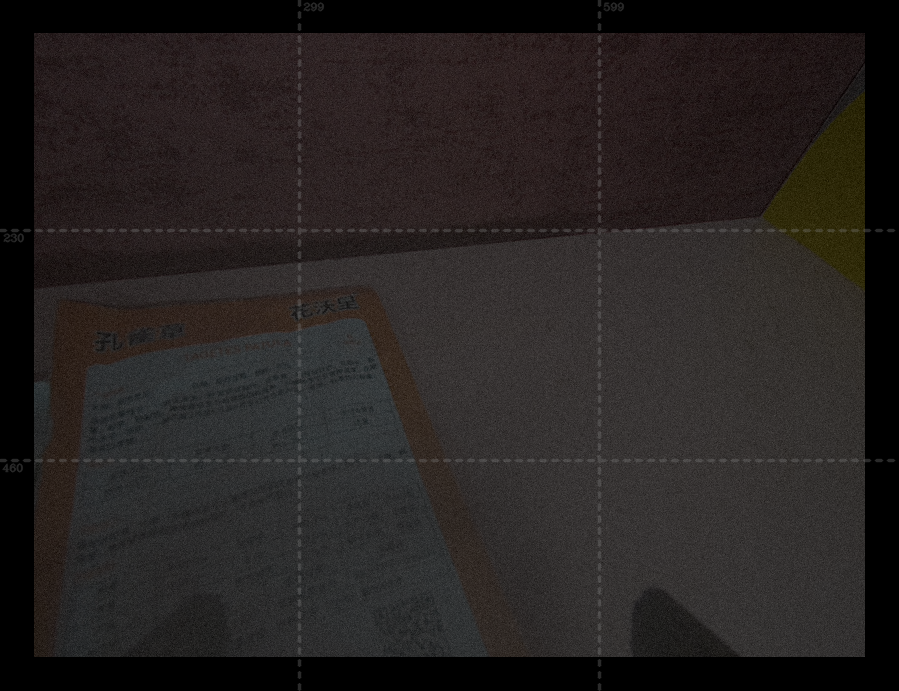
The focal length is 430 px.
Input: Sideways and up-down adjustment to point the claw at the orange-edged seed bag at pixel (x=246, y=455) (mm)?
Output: left 53, up 11
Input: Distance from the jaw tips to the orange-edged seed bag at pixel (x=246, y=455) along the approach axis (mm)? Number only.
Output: 39
